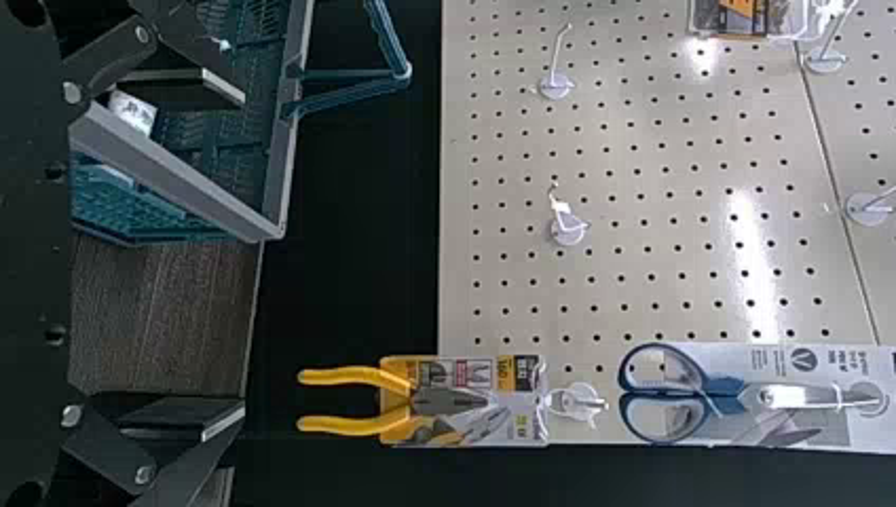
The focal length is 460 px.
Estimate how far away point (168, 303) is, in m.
0.47
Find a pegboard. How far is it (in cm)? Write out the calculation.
Position in the image: (677, 146)
Endpoints: (442, 199), (835, 199)
Size in pixels = 835 - 442 = 393 px
Physical size ≈ 39.8 cm
Depth = focal length · physical size / size in pixels = 460 · 39.8 / 393 = 46.6 cm
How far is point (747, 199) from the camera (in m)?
0.47
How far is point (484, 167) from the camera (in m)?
0.52
